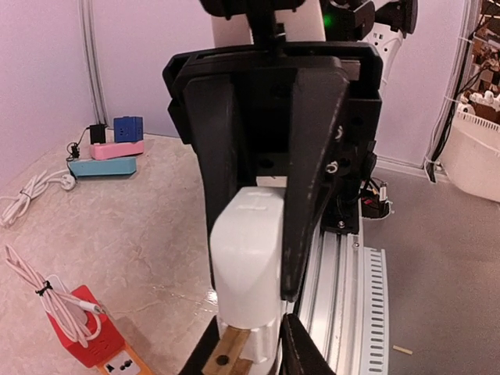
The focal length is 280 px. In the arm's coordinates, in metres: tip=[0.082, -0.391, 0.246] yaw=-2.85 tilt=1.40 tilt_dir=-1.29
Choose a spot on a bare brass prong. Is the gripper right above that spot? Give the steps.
Bare brass prong: at (230, 351)
Spot straight below the gripper: (254, 324)
Error right in the image: about -0.008 m
Error up in the image: about -0.022 m
Image right, in the arm's axes = (cos(yaw), sin(yaw)) = (cos(-2.85), sin(-2.85)) = (-0.958, -0.287)
Image up, in the arm's axes = (-sin(yaw), cos(yaw)) = (0.287, -0.958)
Move = error right * image right + error up * image up = -0.008 * (-0.958, -0.287) + (-0.022) * (0.287, -0.958) = (0.001, 0.023) m
New position = tip + move = (0.082, -0.391) + (0.001, 0.023) = (0.083, -0.368) m
Distance to move = sqrt(0.001^2 + 0.023^2) = 0.023 m
Lined up (within 0.02 m)? 0.023 >= 0.02, so no
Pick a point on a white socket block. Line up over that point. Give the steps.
White socket block: at (244, 250)
Spot straight below the gripper: (254, 324)
Error right in the image: about -0.005 m
Error up in the image: about -0.005 m (as if seen from straight overhead; perspective puts the point's pixel above the landing spot)
Image right, in the arm's axes = (cos(yaw), sin(yaw)) = (cos(-2.85), sin(-2.85)) = (-0.958, -0.287)
Image up, in the arm's axes = (-sin(yaw), cos(yaw)) = (0.287, -0.958)
Move = error right * image right + error up * image up = -0.005 * (-0.958, -0.287) + (-0.005) * (0.287, -0.958) = (0.003, 0.006) m
New position = tip + move = (0.082, -0.391) + (0.003, 0.006) = (0.085, -0.385) m
Distance to move = sqrt(0.003^2 + 0.006^2) = 0.007 m
Lined up before moving (within 0.02 m)? 0.007 < 0.02, so yes
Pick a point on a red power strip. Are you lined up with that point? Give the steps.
Red power strip: at (95, 348)
Spot straight below the gripper: (254, 324)
Error right in the image: about -0.156 m
Error up in the image: about 0.036 m (as if seen from straight overhead; perspective puts the point's pixel below the landing spot)
Image right, in the arm's axes = (cos(yaw), sin(yaw)) = (cos(-2.85), sin(-2.85)) = (-0.958, -0.287)
Image up, in the arm's axes = (-sin(yaw), cos(yaw)) = (0.287, -0.958)
Move = error right * image right + error up * image up = -0.156 * (-0.958, -0.287) + 0.036 * (0.287, -0.958) = (0.160, 0.010) m
New position = tip + move = (0.082, -0.391) + (0.160, 0.010) = (0.242, -0.381) m
Distance to move = sqrt(0.160^2 + 0.010^2) = 0.160 m
Lined up (within 0.02 m)? 0.160 >= 0.02, so no
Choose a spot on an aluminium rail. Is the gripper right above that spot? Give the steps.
Aluminium rail: at (344, 297)
Spot straight below the gripper: (254, 324)
Error right in the image: about 0.139 m
Error up in the image: about 0.148 m
Image right, in the arm's axes = (cos(yaw), sin(yaw)) = (cos(-2.85), sin(-2.85)) = (-0.958, -0.287)
Image up, in the arm's axes = (-sin(yaw), cos(yaw)) = (0.287, -0.958)
Move = error right * image right + error up * image up = 0.139 * (-0.958, -0.287) + 0.148 * (0.287, -0.958) = (-0.091, -0.182) m
New position = tip + move = (0.082, -0.391) + (-0.091, -0.182) = (-0.009, -0.573) m
Distance to move = sqrt((-0.091)^2 + (-0.182)^2) = 0.203 m
Lined up (within 0.02 m)? 0.203 >= 0.02, so no
